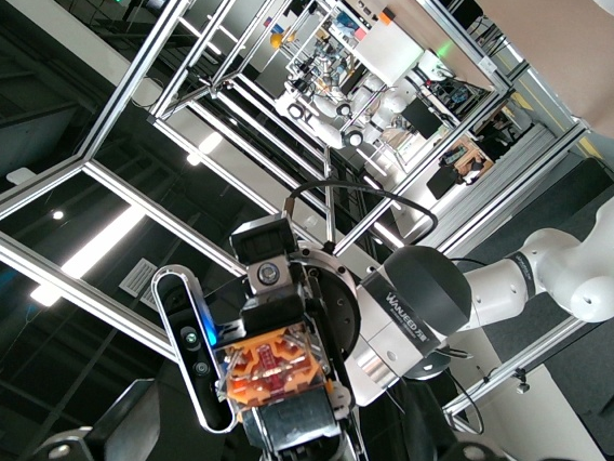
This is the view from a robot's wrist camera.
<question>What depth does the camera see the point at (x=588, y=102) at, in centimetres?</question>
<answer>approx. 111.6 centimetres</answer>
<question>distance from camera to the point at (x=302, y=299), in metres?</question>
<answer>approx. 0.147 metres</answer>
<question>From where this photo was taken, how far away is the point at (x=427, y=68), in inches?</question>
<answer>approx. 97.5 inches</answer>
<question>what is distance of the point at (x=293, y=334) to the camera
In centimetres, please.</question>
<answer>approx. 14.1 centimetres</answer>
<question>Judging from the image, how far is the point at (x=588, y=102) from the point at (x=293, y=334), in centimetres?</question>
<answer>approx. 129.8 centimetres</answer>
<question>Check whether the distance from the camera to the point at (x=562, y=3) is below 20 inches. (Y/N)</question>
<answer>N</answer>
